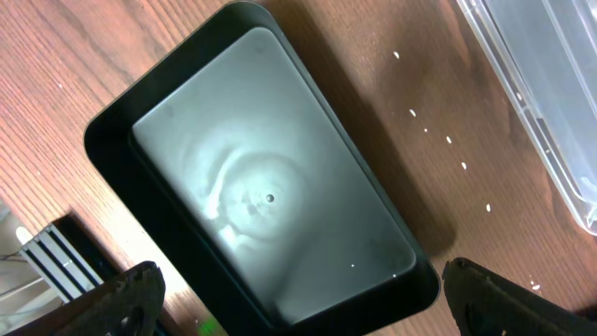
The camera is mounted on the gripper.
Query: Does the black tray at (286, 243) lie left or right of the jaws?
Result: Left.
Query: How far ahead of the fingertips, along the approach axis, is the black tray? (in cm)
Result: ~15.4 cm.
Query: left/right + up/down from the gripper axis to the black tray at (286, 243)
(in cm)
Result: 1.3 cm left, 11.6 cm down.
